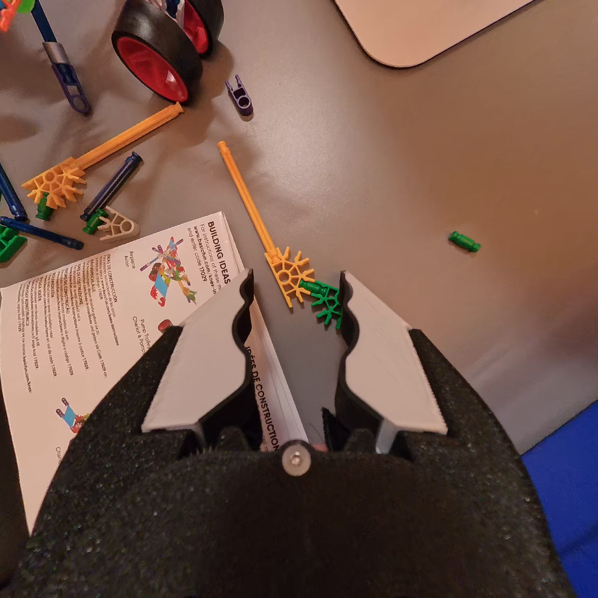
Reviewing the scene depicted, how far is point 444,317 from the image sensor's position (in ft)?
0.51

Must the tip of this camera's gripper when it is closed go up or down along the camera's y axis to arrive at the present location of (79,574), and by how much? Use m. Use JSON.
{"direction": "down", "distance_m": 0.056}

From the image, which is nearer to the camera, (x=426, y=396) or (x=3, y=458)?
(x=426, y=396)

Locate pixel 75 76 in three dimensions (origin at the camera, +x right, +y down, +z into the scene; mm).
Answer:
(-140, -139, 157)

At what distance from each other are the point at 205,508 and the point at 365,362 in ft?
0.17

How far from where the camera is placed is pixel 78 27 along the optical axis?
0.17m

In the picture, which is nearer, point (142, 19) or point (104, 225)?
point (142, 19)

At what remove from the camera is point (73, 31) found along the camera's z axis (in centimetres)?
17.2

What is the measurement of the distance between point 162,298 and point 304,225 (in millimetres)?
98

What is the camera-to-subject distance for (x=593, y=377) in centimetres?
15.2

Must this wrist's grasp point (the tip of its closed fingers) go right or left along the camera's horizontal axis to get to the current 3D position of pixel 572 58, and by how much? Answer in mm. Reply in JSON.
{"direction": "right", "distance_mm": 174}

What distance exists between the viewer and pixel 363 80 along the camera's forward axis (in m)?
0.17

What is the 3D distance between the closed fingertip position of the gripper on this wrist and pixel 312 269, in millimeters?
10

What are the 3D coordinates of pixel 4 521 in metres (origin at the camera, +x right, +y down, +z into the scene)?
(-0.162, 0.122, 0.138)

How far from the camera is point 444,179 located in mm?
160

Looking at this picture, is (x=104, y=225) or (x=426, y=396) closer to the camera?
(x=426, y=396)

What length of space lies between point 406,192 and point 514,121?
8.1cm

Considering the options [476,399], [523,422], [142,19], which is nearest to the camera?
[476,399]

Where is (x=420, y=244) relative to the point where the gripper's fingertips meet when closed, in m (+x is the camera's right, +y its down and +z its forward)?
(0.076, -0.019, 0.007)

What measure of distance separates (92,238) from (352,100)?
7.65 inches

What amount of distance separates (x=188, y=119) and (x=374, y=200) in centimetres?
13.5

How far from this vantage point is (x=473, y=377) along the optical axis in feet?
0.51

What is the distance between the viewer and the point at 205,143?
0.17 meters

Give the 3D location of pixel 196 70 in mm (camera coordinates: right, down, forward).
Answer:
(-60, -134, 147)

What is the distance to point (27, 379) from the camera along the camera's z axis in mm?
143

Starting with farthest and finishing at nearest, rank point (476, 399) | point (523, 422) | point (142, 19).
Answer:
point (523, 422)
point (142, 19)
point (476, 399)

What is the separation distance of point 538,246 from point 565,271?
0.02 meters
